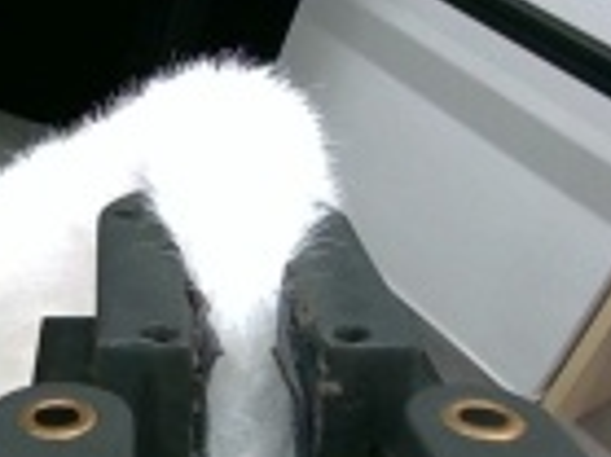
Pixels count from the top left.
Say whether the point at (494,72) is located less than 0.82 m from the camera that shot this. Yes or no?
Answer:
no
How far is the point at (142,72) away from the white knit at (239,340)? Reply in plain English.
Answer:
Straight-line distance, the point at (142,72) to the white knit at (239,340): 1.51 m.
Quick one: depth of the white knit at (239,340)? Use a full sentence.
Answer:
Looking through the camera, the white knit at (239,340) is about 0.10 m away.
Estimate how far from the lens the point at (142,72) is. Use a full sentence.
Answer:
Relative to the camera, the point at (142,72) sits at a depth of 1.56 m.
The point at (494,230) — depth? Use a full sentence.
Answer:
From where the picture was taken, the point at (494,230) is about 1.56 m away.
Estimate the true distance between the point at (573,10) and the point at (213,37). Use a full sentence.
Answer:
Going straight from the point at (573,10) to the point at (213,37) covers 0.53 m.
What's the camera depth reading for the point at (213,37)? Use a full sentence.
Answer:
The distance between the camera and the point at (213,37) comes out to 1.53 m.
